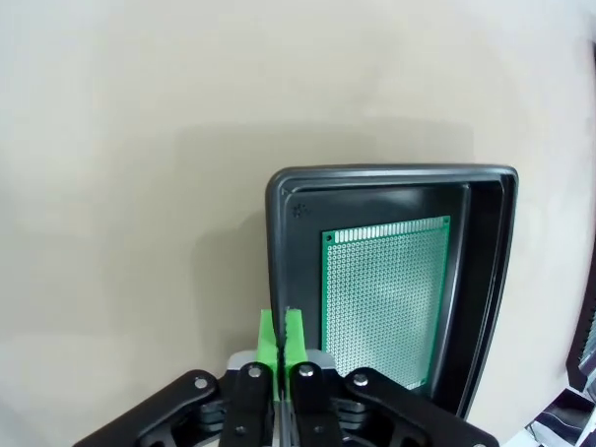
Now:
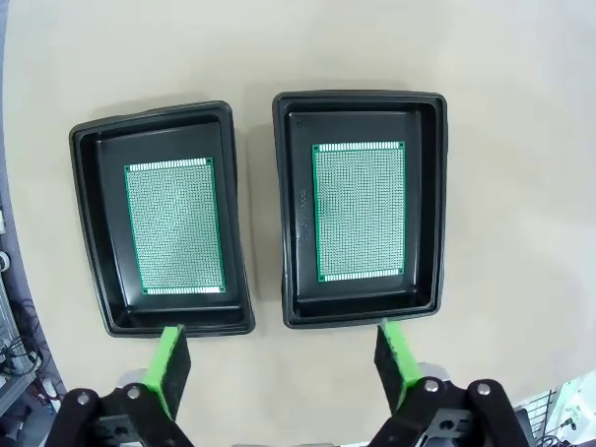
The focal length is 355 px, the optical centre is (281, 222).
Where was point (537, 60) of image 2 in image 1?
[306, 104]
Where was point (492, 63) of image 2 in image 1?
[174, 144]
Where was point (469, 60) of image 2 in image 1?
[115, 154]
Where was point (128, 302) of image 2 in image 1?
out of view
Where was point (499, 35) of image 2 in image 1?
[200, 72]
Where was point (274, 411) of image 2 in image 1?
out of view
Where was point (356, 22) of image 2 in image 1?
out of view
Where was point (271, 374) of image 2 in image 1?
out of view
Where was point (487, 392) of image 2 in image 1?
on the gripper
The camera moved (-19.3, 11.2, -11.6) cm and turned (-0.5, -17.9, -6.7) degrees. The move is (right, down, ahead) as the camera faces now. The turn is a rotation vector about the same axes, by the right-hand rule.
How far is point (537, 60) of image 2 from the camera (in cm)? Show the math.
Same point in image 1: (306, 104)
Lens distortion: too large to triangulate
Estimated depth ≈ 26.5 cm
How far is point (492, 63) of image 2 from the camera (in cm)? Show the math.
Same point in image 1: (174, 144)
Lens distortion: too large to triangulate
Estimated depth ≈ 26.8 cm
